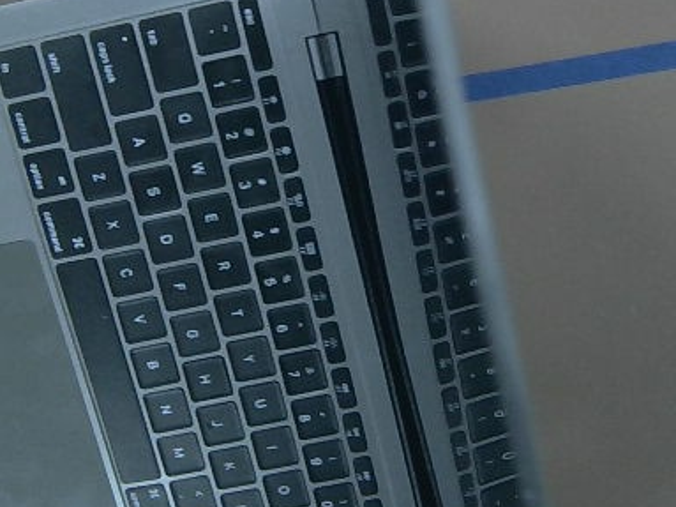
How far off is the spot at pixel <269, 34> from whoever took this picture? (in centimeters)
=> 27 centimeters
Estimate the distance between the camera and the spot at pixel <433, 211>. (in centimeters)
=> 29 centimeters
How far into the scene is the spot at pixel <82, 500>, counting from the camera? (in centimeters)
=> 32 centimeters
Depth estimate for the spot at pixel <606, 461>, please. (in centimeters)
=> 33 centimeters
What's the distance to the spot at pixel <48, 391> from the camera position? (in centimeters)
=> 31 centimeters
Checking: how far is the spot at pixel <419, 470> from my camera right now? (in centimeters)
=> 31 centimeters
